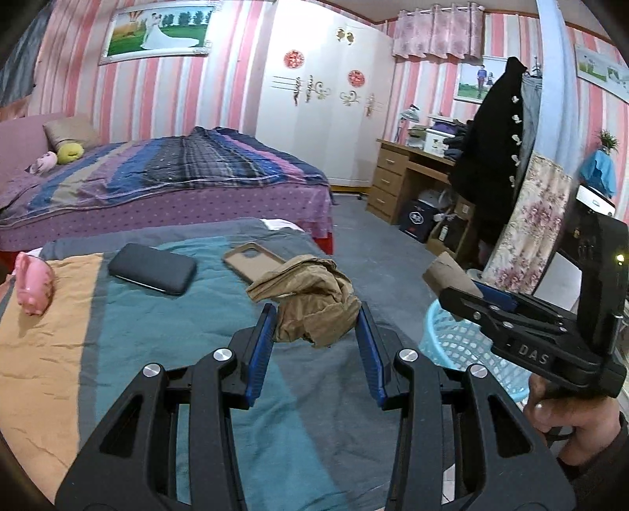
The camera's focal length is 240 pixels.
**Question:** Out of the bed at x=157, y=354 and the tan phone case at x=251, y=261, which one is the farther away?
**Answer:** tan phone case

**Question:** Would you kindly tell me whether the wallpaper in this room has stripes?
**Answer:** Yes, the wallpaper is striped.

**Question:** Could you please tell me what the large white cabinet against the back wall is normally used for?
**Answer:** It is normally used for storing clothes and other household belongings.

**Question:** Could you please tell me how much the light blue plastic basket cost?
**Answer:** I'm sorry, but the photo can't tell me what the basket cost.

